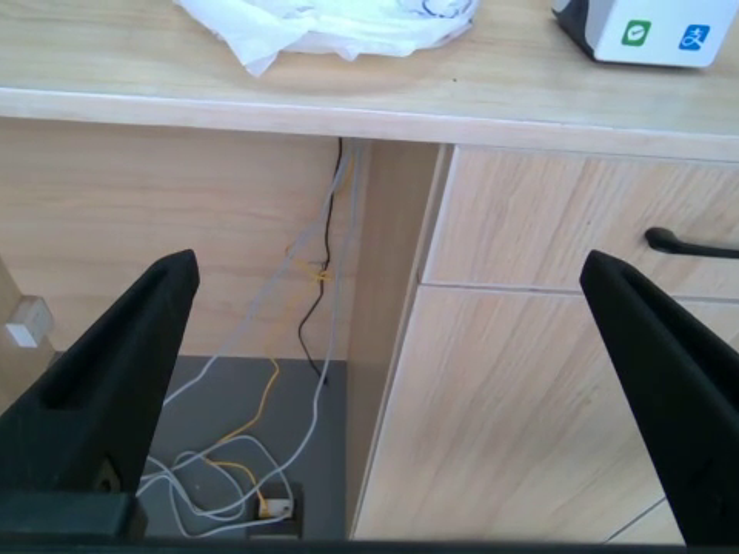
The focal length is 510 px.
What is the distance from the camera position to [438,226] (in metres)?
0.397

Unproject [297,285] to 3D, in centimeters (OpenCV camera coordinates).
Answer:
(-15.6, 2.0, 107.6)

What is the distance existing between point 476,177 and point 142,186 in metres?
0.724

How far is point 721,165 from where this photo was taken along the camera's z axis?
0.364 m

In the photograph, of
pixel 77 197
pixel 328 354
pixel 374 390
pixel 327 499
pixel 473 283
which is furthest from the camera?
pixel 328 354

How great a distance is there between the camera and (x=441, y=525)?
82.2cm

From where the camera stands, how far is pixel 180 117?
1.042 feet

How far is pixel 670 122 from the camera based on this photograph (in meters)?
0.343

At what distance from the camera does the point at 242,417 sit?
1.145 meters

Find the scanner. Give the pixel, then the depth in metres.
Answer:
(650, 28), 0.378 metres

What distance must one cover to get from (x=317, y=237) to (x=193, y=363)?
500 millimetres

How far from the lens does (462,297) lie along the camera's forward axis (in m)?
0.450

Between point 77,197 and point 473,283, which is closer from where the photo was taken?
point 473,283

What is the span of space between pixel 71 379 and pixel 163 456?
113.1cm

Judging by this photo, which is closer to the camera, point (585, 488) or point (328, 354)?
point (585, 488)

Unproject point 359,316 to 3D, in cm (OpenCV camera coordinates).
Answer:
(-2.2, 7.5, 94.3)

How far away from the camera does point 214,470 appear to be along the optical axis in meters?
1.069

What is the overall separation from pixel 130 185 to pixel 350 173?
1.292 feet

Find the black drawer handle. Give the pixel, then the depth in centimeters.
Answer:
(730, 253), 40.3 centimeters
